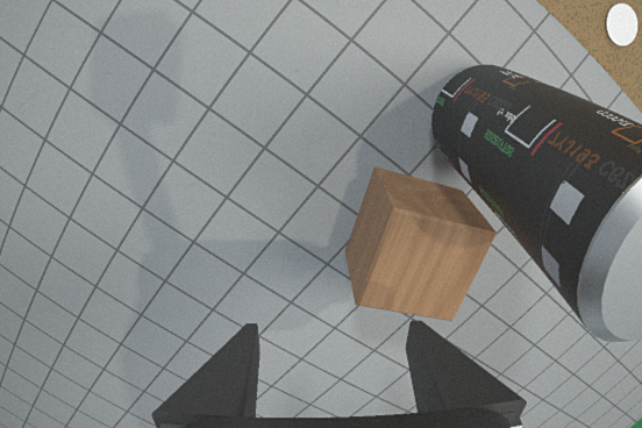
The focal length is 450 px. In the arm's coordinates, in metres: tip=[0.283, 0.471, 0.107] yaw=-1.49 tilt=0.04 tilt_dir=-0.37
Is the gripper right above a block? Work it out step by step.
Block: at (415, 245)
Spot straight below the gripper: (321, 226)
Error right in the picture ~ 0.034 m
Error up in the picture ~ 0.016 m (measured parallel to the ground, though from here the point appears below the landing spot)
Picture right, in the arm's axes = (cos(yaw), sin(yaw)) = (cos(-1.49), sin(-1.49)) = (0.081, -0.997)
Picture up, in the arm's axes = (-sin(yaw), cos(yaw)) = (0.997, 0.081)
Move = error right * picture right + error up * picture up = 0.034 * (0.081, -0.997) + 0.016 * (0.997, 0.081) = (0.019, -0.033) m
Goal = tip + move = (0.283, 0.471) + (0.019, -0.033) = (0.302, 0.438) m
Length of the move = sqrt(0.019**2 + (-0.033)**2) = 0.038 m
Lined up (within 0.02 m)? 0.038 >= 0.02, so no
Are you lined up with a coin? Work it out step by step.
Coin: at (621, 23)
Spot straight below the gripper: (321, 226)
Error right in the picture ~ 0.154 m
Error up in the picture ~ 0.114 m
Picture right, in the arm's axes = (cos(yaw), sin(yaw)) = (cos(-1.49), sin(-1.49)) = (0.081, -0.997)
Picture up, in the arm's axes = (-sin(yaw), cos(yaw)) = (0.997, 0.081)
Move = error right * picture right + error up * picture up = 0.154 * (0.081, -0.997) + 0.114 * (0.997, 0.081) = (0.126, -0.144) m
Goal = tip + move = (0.283, 0.471) + (0.126, -0.144) = (0.409, 0.327) m
Length of the move = sqrt(0.126**2 + (-0.144)**2) = 0.191 m
Lined up (within 0.02 m)? 0.191 >= 0.02, so no
